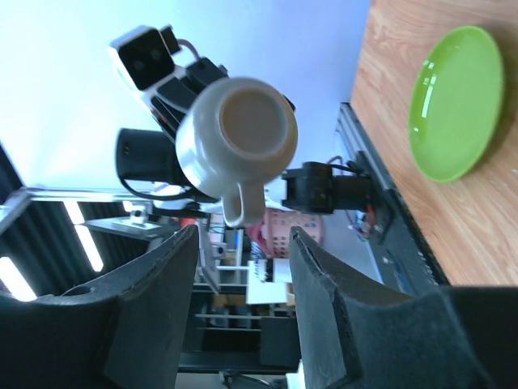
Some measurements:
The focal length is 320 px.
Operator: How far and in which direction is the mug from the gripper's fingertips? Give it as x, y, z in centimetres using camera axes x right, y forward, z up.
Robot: -0.3, 1.0, 4.9
